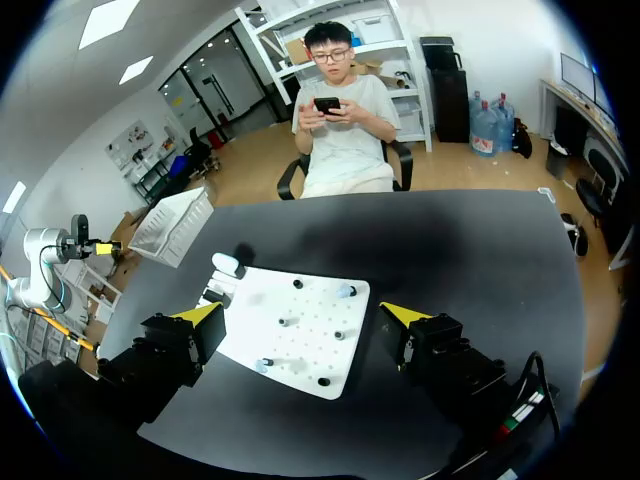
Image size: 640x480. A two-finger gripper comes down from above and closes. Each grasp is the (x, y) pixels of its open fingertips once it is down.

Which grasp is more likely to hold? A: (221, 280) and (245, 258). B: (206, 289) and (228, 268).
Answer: A

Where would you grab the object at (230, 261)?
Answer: [[224, 279], [238, 258]]

